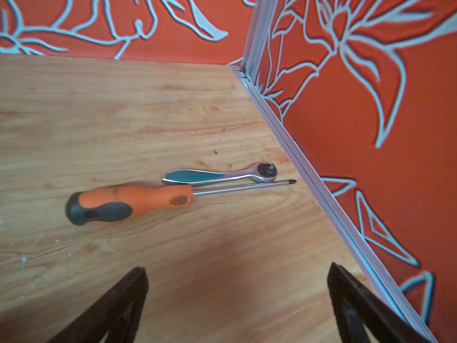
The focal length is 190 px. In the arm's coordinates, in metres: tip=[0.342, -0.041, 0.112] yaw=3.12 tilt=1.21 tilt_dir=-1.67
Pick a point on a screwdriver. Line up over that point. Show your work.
Screwdriver: at (102, 206)
Where the gripper would land: (214, 310)
Gap right in the image ≈ -0.109 m
Gap up in the image ≈ 0.063 m
Image right, in the arm's axes = (cos(yaw), sin(yaw)) = (cos(3.12), sin(3.12)) = (-1.000, 0.022)
Image up, in the arm's axes = (-sin(yaw), cos(yaw)) = (-0.022, -1.000)
Move = gap right · image right + gap up · image up = -0.109 · (-1.000, 0.022) + 0.063 · (-0.022, -1.000) = (0.108, -0.065) m
Goal = tip + move = (0.342, -0.041) + (0.108, -0.065) = (0.450, -0.106) m
Distance to move = √(0.108² + (-0.065)²) = 0.126 m
Already lined up (within 0.02 m)? 0.126 ≥ 0.02, so no
